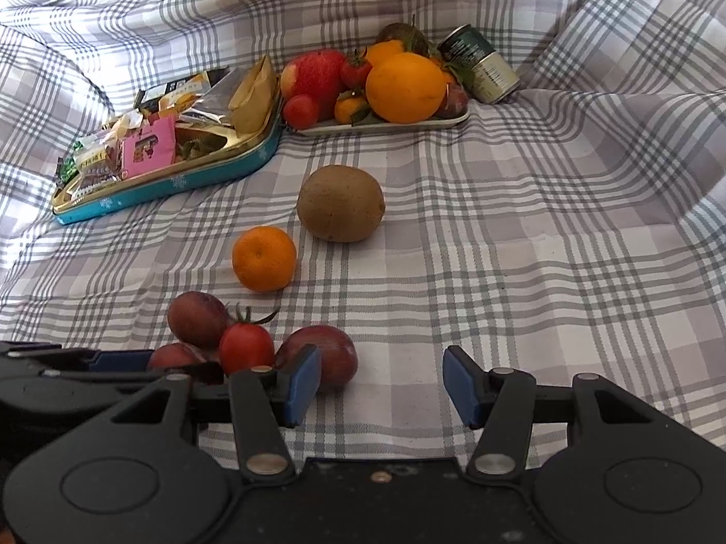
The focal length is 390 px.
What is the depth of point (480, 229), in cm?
26.8
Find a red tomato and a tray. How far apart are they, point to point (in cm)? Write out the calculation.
Red tomato: pixel (247, 345), depth ≈ 19.4 cm
Tray: pixel (432, 124), depth ≈ 34.9 cm
Difference in the image plane ≈ 20.7 cm
Depth difference = 34.9 − 19.4 = 15.5 cm
Distance = √(difference in the image plane² + depth difference²) = √(20.7² + 15.5²) = 25.9 cm
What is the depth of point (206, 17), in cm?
37.1
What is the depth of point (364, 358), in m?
0.212
